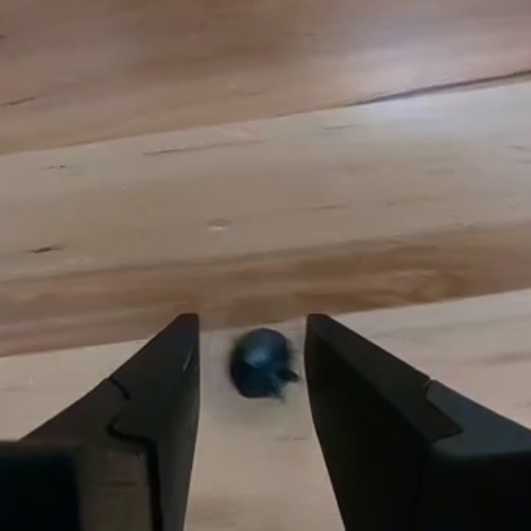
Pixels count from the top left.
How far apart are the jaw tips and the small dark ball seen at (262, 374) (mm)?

That's about 10 mm.

